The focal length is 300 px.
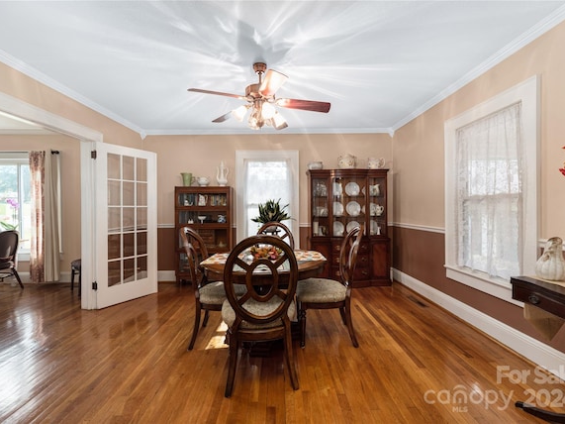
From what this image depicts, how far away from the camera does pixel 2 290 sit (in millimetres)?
4494

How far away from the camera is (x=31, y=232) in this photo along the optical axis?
15.7ft

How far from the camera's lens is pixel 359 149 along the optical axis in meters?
4.99

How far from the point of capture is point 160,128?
15.9 feet

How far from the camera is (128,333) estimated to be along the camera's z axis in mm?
2916

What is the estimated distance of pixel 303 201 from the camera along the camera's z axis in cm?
498

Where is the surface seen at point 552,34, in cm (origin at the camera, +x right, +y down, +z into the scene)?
(194, -128, 214)

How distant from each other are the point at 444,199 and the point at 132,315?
3.87 meters

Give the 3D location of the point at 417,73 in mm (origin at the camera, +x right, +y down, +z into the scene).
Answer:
(1339, -1373, 2963)

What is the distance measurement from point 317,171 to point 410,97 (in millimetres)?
1637

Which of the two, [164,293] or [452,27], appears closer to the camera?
[452,27]

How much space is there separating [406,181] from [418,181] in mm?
389

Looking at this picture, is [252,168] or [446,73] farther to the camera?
[252,168]

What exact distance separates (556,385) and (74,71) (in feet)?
15.3

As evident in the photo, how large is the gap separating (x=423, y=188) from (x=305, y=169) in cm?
185

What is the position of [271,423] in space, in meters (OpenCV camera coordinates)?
(-0.06, 1.19, 1.68)

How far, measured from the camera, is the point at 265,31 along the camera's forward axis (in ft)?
7.28

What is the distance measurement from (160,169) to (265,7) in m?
3.64

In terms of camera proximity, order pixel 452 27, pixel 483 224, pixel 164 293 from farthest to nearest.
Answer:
pixel 164 293 > pixel 483 224 > pixel 452 27

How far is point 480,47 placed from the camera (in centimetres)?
249

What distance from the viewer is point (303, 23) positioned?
2119mm

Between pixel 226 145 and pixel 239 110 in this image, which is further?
pixel 226 145

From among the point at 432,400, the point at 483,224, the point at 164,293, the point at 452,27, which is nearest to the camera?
the point at 432,400
